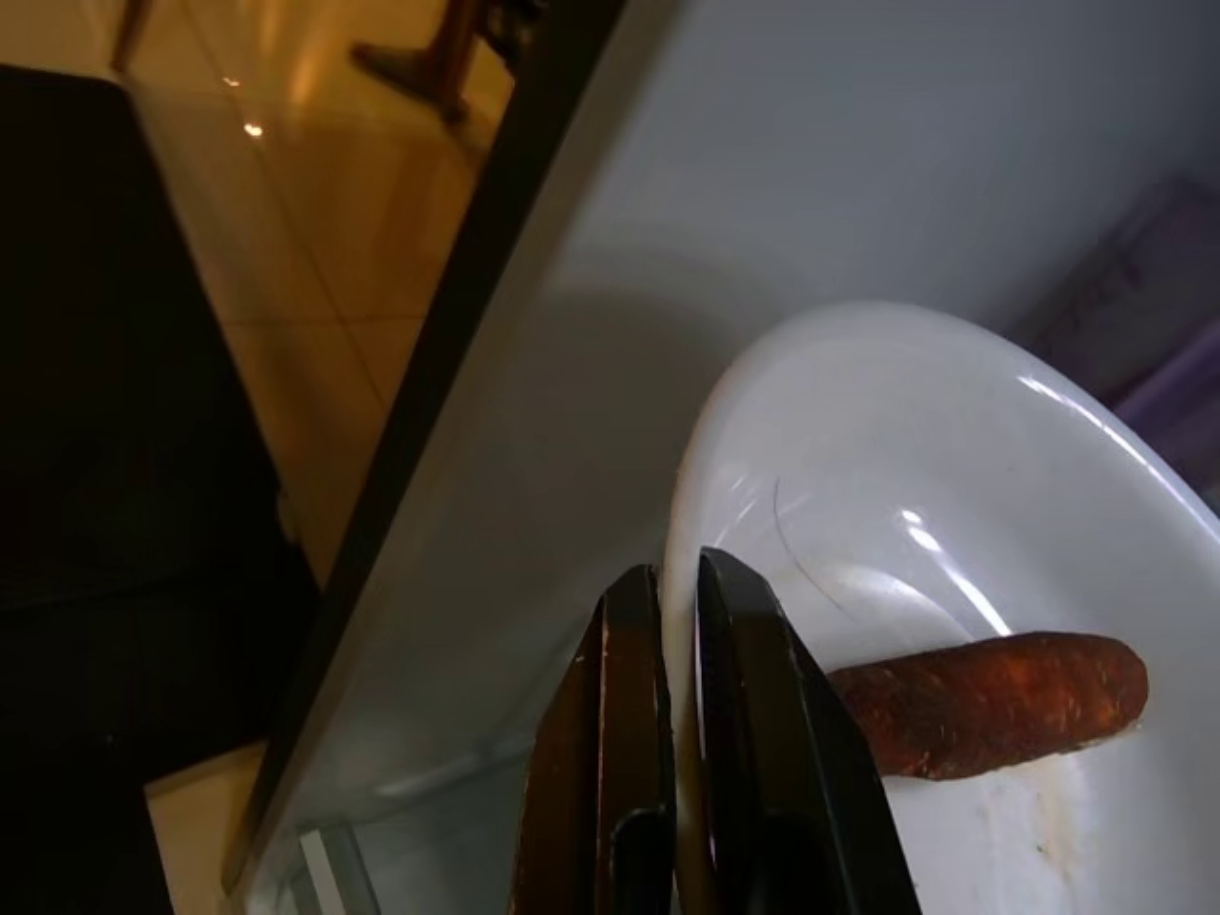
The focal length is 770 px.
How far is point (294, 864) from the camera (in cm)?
54.2
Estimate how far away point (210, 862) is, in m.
0.677
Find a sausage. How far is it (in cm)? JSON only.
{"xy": [992, 708], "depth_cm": 13.7}
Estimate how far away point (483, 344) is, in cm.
20.9
